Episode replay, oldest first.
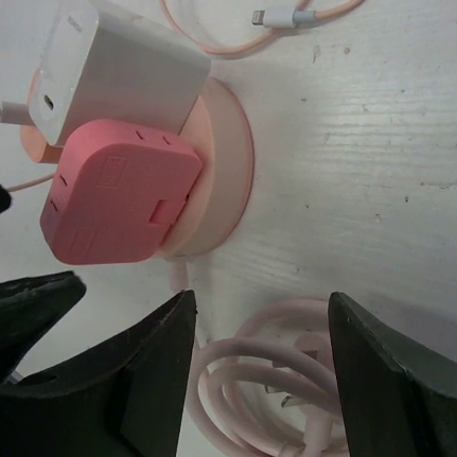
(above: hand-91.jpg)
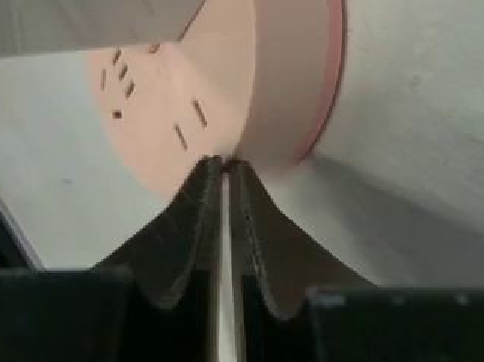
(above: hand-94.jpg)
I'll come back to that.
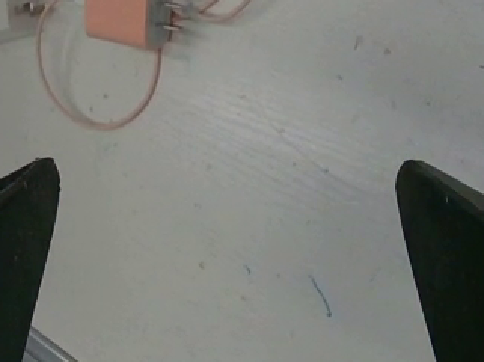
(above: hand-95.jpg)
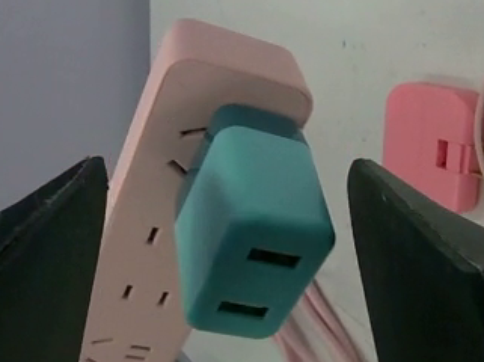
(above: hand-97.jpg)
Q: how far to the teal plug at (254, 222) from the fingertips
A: 2.8 cm
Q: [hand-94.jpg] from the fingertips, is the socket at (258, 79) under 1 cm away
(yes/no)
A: no
